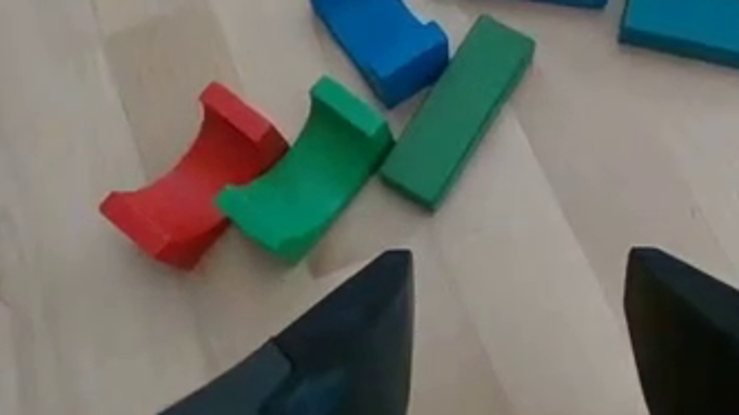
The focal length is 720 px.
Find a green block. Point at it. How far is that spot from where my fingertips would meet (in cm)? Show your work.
Where the fingertips would meet: pixel (523, 287), depth ≈ 10.9 cm
Green block: pixel (484, 74), depth ≈ 27.2 cm
Ahead = object depth - fingertip depth = 27.2 - 10.9 = 16.3 cm
Right of the fingertips ≈ 0.1 cm
Down from the fingertips ≈ -5.3 cm
Distance = √(ahead² + right² + down²) = √(16.3² + 0.1² + (-5.3)²) = 17.1 cm
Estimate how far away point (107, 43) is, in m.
0.296
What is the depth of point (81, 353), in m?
0.259
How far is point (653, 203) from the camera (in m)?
0.269
